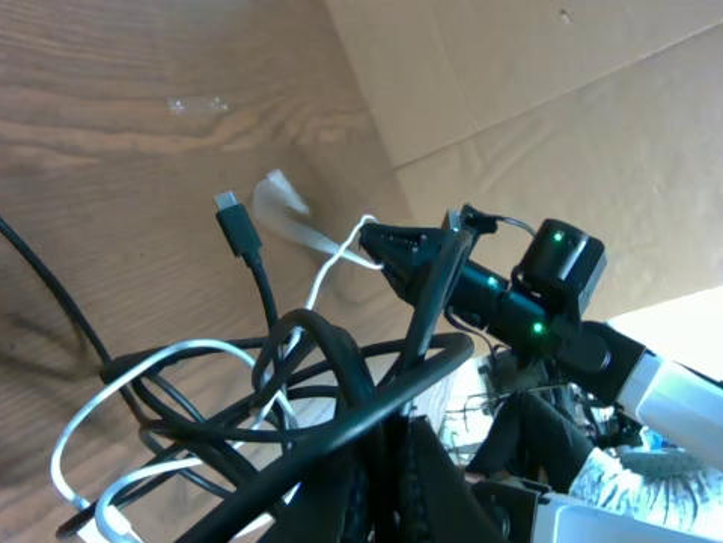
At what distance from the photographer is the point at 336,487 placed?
0.220 feet

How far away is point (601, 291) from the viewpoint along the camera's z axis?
0.90 m

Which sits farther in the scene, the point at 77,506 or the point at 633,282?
the point at 633,282

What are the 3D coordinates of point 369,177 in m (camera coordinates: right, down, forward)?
(0.015, -0.159, 0.827)

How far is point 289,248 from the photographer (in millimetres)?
530

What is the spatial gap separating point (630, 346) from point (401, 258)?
206mm

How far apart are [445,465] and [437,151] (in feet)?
2.95

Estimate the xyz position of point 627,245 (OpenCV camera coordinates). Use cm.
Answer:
(48.2, -4.8, 85.8)

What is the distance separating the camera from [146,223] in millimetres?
368

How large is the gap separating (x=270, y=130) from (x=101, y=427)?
392 millimetres

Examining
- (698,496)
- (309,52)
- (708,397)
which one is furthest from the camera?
(698,496)

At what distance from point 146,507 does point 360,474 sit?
10.78 inches

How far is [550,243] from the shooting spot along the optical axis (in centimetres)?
43.5

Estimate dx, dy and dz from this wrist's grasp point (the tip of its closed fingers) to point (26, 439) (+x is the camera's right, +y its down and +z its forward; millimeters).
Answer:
(-172, 51, 156)

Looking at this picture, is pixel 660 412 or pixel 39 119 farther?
pixel 660 412

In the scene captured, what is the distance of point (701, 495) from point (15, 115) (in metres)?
1.82

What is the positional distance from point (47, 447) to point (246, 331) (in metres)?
0.18

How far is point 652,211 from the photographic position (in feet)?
2.72

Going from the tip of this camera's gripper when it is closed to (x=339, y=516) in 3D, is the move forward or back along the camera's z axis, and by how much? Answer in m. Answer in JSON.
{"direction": "back", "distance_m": 0.035}

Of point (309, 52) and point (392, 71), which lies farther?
point (392, 71)

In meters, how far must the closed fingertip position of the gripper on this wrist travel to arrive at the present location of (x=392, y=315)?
0.62

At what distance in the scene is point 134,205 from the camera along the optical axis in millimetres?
364

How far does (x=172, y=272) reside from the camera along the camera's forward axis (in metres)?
0.37

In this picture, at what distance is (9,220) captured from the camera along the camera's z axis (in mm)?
282

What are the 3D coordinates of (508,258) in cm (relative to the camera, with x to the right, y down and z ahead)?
(28.4, -2.5, 92.9)

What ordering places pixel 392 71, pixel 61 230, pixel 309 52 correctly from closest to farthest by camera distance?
pixel 61 230, pixel 309 52, pixel 392 71

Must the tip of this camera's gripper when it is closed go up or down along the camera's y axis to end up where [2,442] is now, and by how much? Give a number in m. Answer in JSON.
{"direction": "down", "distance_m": 0.049}
